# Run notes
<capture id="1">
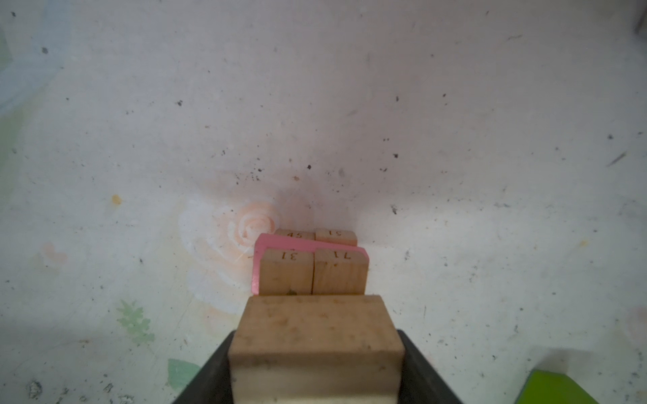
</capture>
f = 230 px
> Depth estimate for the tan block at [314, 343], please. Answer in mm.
80 mm.
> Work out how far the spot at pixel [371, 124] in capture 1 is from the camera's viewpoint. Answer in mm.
130 mm.
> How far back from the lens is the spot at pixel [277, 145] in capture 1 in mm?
132 mm.
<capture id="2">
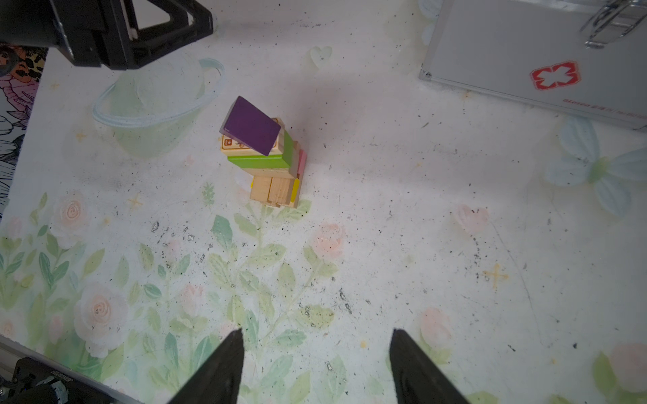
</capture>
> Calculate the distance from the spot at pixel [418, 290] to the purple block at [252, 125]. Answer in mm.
253 mm.
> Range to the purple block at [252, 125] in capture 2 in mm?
194 mm.
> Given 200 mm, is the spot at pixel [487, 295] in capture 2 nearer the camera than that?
No.
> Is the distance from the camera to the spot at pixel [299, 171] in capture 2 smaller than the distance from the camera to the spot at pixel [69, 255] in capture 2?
Yes.
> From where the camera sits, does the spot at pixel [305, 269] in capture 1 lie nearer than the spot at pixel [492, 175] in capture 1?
Yes.
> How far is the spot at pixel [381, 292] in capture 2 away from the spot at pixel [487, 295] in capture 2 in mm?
118 mm.
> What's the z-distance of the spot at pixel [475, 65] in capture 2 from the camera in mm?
251 mm.
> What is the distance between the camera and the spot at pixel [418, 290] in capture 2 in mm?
277 mm.
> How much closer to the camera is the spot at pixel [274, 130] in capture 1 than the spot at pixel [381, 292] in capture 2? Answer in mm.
156 mm.
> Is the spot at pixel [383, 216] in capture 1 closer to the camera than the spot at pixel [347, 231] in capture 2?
Yes.
